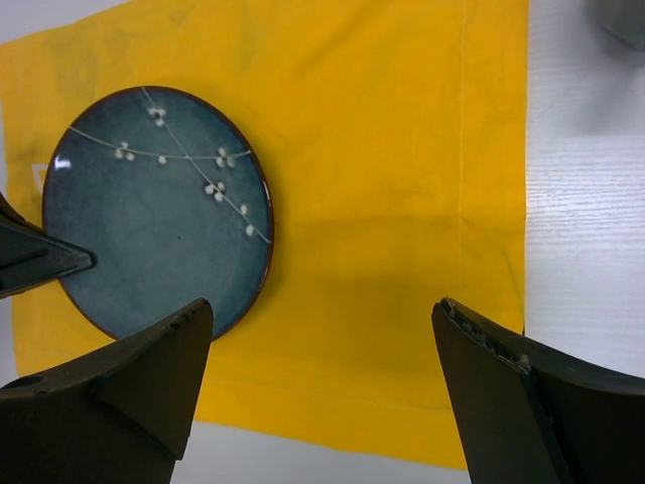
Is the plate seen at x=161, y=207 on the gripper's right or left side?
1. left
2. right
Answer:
1
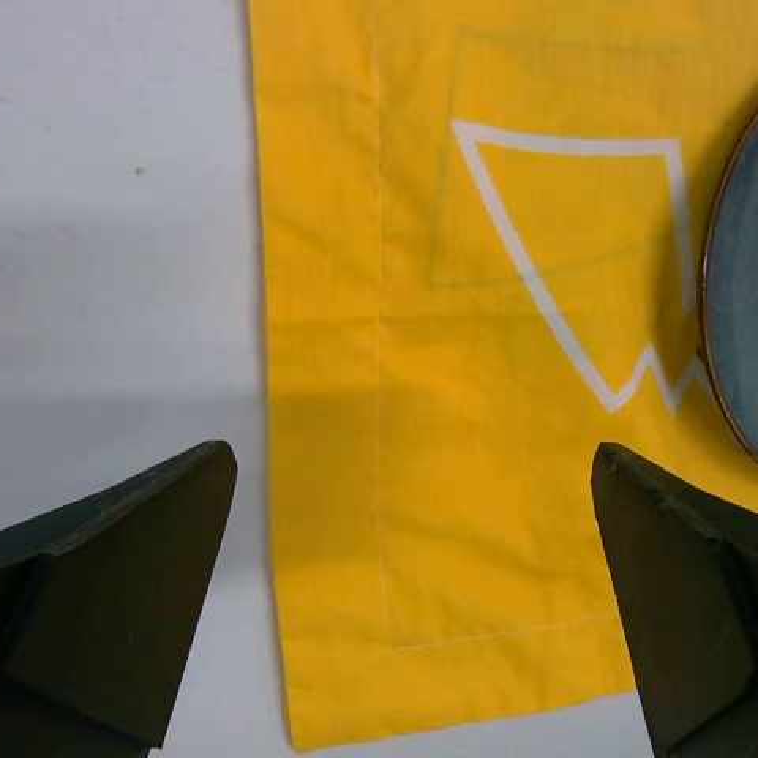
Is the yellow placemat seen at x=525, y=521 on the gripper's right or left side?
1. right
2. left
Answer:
1
